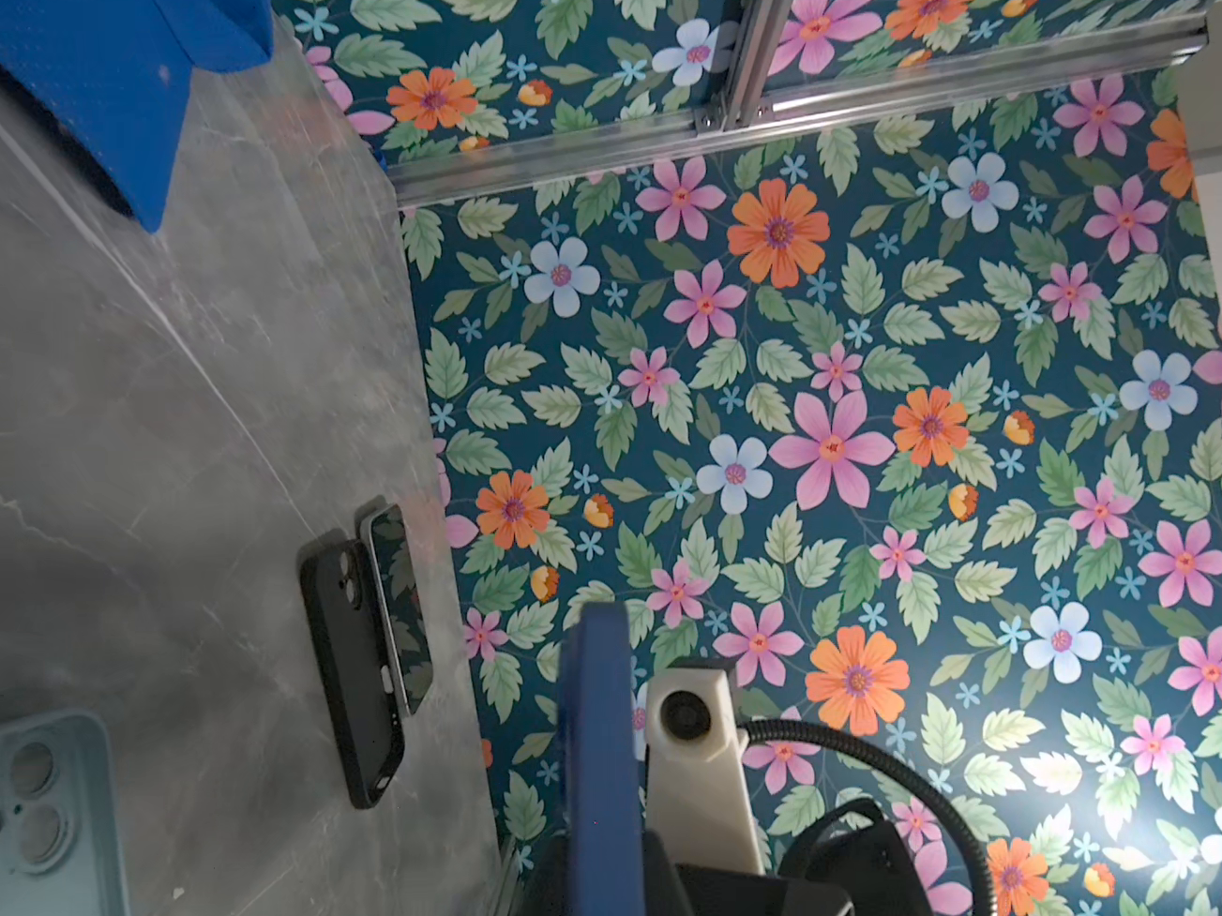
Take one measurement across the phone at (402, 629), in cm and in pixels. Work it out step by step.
True size ~ 14.9 cm
Opposite edges: (378, 512), (419, 705)
Apparent size = sqrt((419 - 378)**2 + (705 - 512)**2) = 197 px
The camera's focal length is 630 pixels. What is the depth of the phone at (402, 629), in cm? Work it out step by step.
Depth = focal length * true size / apparent size = 630 * 14.9 / 197 = 47.6 cm
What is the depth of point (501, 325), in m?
0.75
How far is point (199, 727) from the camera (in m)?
0.26
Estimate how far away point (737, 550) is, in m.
0.74
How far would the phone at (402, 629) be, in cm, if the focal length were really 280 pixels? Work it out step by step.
Depth = focal length * true size / apparent size = 280 * 14.9 / 197 = 21.2 cm
